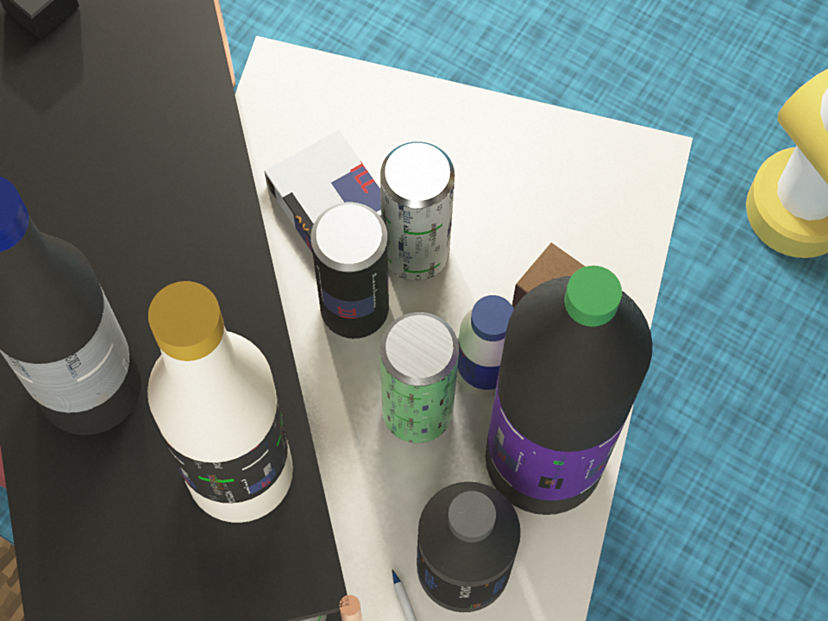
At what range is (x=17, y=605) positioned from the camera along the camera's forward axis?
72.49 inches

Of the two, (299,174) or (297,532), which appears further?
(299,174)

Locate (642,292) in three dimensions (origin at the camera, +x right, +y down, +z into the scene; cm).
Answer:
(17.7, -1.4, 114.9)

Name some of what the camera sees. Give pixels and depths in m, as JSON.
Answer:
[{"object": "can", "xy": [351, 269], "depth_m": 1.011}]

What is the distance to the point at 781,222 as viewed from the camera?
1.14m

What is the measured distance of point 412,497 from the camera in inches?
42.70

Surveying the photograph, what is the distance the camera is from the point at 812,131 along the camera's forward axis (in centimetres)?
103.8

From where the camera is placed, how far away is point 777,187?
1.15 meters

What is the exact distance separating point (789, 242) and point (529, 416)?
34.3 centimetres

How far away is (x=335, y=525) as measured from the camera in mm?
1076

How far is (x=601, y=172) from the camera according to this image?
1.19 metres

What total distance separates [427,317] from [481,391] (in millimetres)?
130

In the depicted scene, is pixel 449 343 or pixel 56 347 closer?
pixel 56 347

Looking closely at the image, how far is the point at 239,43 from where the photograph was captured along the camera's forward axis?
1234 millimetres

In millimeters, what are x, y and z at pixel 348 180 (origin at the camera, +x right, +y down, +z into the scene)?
(-52, -101, 1156)

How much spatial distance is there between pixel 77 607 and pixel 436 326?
312 mm

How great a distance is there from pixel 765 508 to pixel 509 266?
0.27m

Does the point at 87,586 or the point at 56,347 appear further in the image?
the point at 87,586
